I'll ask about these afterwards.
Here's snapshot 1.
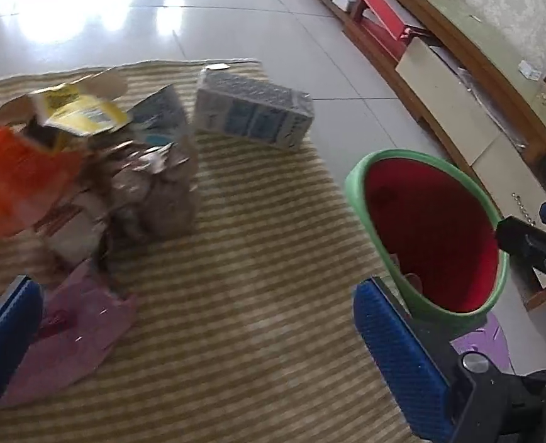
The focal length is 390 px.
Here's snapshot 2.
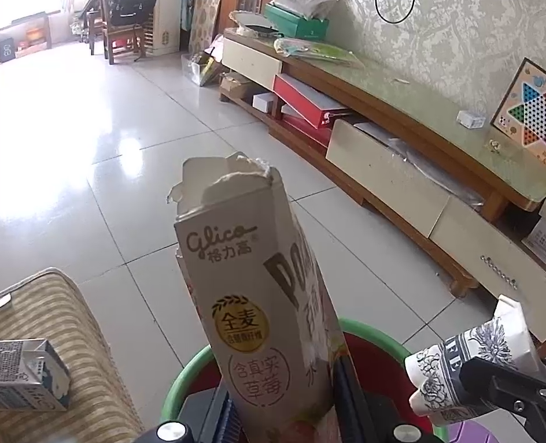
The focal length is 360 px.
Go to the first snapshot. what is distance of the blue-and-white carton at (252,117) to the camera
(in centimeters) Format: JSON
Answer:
{"answer_cm": 34.5}
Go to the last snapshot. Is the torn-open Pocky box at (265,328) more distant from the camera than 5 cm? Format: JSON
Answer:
{"answer": true}
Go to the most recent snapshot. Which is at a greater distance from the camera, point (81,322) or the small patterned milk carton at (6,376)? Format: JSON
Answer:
{"answer": "point (81,322)"}
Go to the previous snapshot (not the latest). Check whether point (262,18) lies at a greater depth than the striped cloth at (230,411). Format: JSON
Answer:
{"answer": true}
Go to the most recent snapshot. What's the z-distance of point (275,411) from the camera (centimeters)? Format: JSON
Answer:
{"answer_cm": 8.3}
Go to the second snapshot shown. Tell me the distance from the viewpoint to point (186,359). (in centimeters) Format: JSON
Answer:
{"answer_cm": 72.5}
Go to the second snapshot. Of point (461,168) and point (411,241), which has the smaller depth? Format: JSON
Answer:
{"answer": "point (461,168)"}
